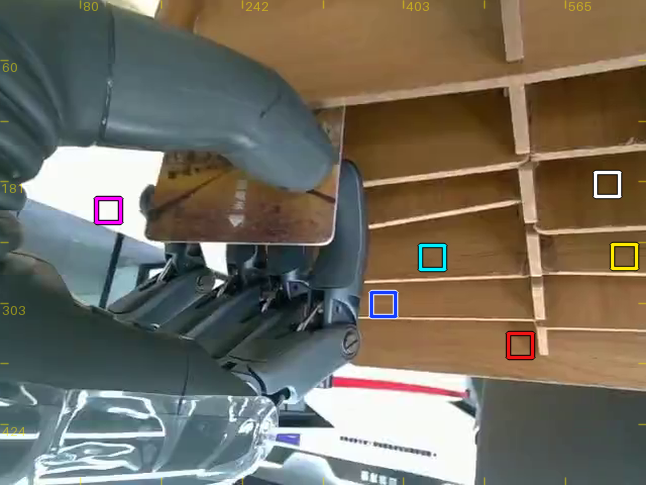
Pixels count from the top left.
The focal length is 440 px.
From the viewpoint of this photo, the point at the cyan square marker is 7.1 inches away.
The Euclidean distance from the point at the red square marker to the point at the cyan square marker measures 2.3 inches.
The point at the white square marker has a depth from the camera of 5.2 inches.
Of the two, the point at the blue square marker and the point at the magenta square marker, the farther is the point at the magenta square marker.
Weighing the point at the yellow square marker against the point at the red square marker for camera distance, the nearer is the point at the yellow square marker.
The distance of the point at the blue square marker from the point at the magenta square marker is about 14.2 inches.
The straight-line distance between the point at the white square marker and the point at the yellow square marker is 1.0 inches.
